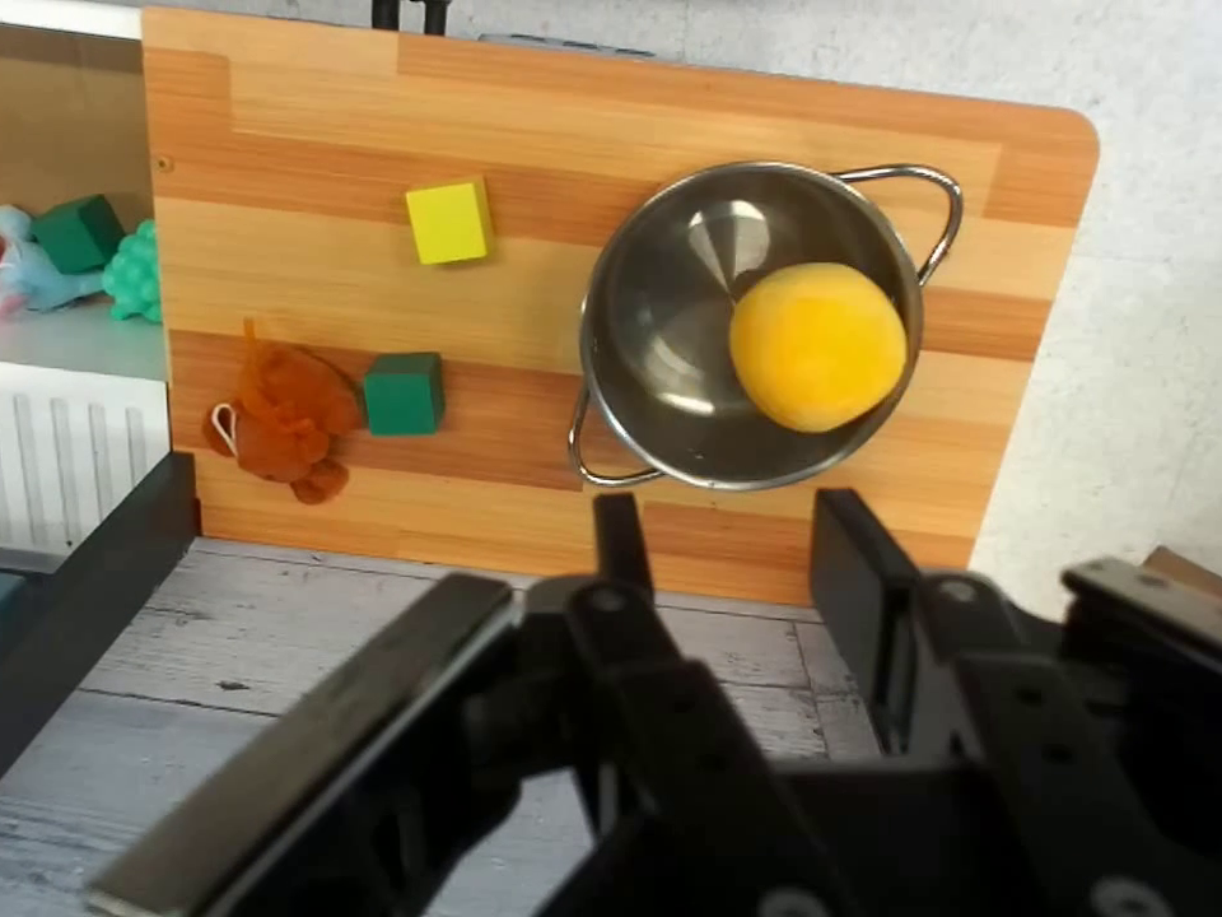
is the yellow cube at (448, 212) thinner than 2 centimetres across No.
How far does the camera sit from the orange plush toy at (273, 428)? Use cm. 41.3 centimetres.
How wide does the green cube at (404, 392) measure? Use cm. 3.4 centimetres.
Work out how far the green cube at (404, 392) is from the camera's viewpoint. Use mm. 410 millimetres.
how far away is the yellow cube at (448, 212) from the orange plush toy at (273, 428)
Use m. 0.126 metres.
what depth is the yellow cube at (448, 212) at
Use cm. 37.4 centimetres.
